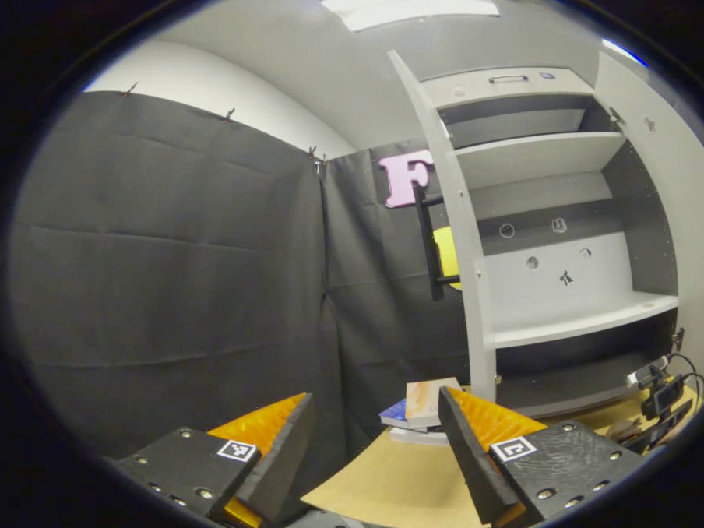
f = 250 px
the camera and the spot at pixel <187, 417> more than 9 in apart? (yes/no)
Yes
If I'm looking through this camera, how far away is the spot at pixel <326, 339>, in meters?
It's about 1.078 m away.
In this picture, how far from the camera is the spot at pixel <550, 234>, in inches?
Somewhere near 21.3 in.
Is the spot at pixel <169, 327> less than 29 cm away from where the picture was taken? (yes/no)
No
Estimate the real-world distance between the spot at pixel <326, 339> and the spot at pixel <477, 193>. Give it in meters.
Around 0.913 m.
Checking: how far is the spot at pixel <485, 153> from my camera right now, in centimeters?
47.1 cm from the camera.
